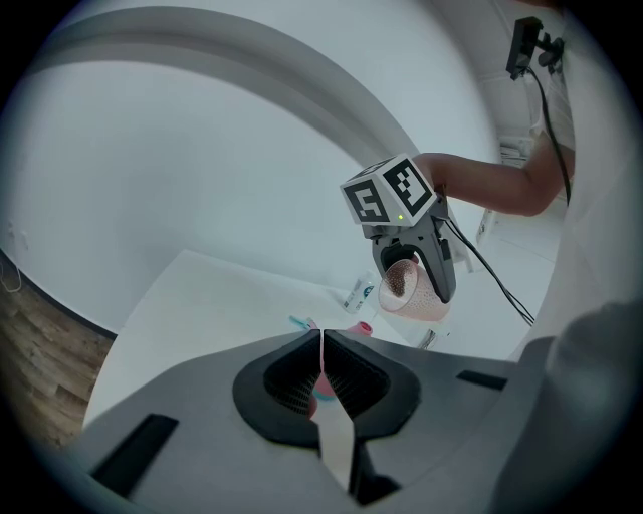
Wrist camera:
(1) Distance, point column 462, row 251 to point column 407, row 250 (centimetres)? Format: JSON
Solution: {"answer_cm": 171.7}
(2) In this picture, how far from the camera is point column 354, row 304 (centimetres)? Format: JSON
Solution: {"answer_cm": 56.5}
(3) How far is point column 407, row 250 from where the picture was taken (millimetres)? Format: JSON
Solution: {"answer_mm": 208}
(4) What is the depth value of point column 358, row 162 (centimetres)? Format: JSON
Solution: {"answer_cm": 58.6}
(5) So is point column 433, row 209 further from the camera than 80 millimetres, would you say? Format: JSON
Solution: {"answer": true}
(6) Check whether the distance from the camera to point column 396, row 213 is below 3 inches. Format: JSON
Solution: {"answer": false}
